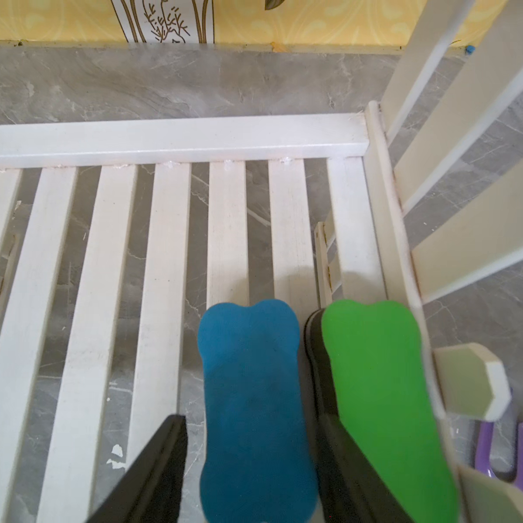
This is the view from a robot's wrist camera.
(1) how much further does the gripper need to advance to be level with the blue eraser at 250,384
Solution: 1.5 centimetres
